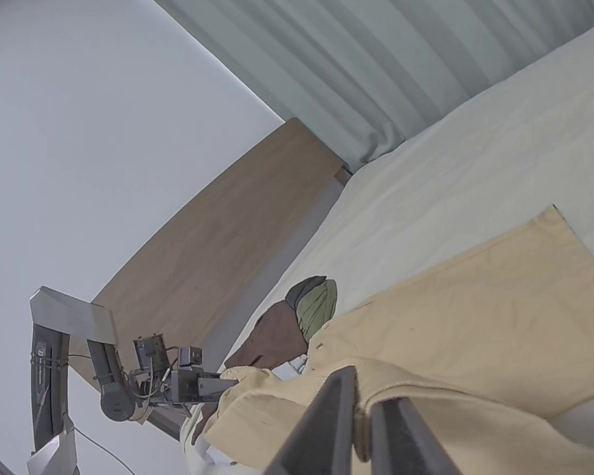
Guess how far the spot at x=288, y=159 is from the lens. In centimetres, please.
approx. 141.1 centimetres
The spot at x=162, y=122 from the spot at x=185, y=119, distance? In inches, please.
approx. 4.4 inches
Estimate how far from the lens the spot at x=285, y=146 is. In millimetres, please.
approx. 1428 millimetres
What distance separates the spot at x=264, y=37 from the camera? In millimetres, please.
approx. 1195 millimetres
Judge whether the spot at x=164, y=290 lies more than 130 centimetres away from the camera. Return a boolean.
false
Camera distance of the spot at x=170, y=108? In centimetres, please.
approx. 128.8 centimetres
